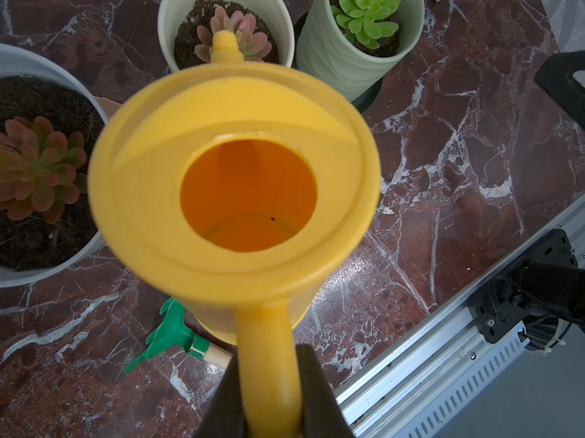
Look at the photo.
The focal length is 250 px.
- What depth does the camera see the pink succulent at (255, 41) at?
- 0.203 m
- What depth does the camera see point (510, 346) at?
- 0.394 m
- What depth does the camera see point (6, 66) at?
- 0.138 m
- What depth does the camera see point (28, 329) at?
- 0.224 m
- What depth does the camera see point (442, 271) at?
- 0.365 m
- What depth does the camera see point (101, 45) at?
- 0.243 m
